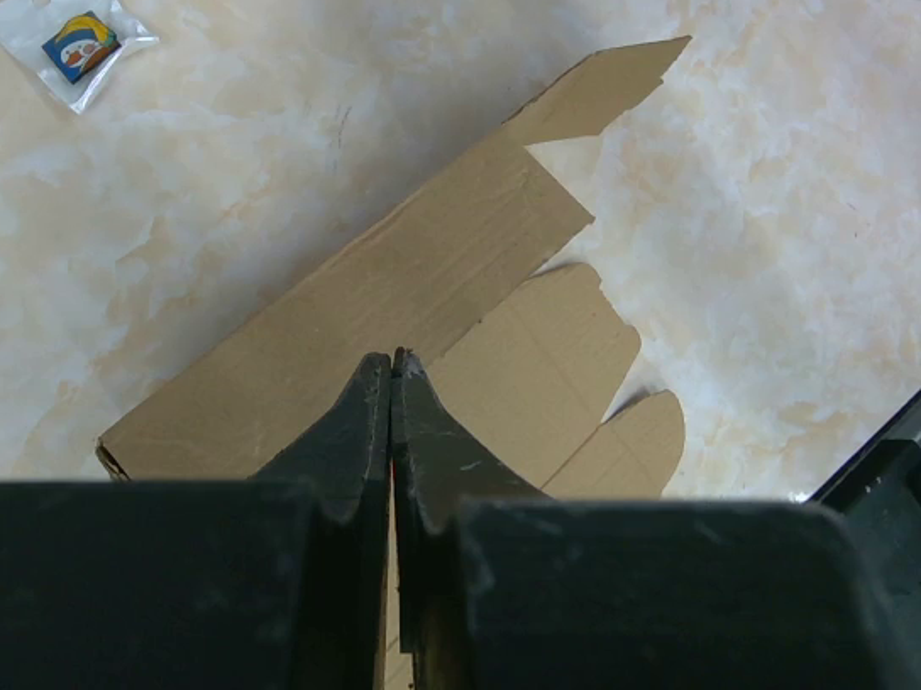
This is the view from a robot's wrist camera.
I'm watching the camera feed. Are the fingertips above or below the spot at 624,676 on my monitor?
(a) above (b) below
a
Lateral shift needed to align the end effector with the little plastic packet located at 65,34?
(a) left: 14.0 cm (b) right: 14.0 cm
a
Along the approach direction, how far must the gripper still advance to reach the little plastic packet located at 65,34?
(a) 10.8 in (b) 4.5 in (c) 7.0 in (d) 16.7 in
c
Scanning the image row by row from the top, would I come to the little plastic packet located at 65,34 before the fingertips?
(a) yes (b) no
a
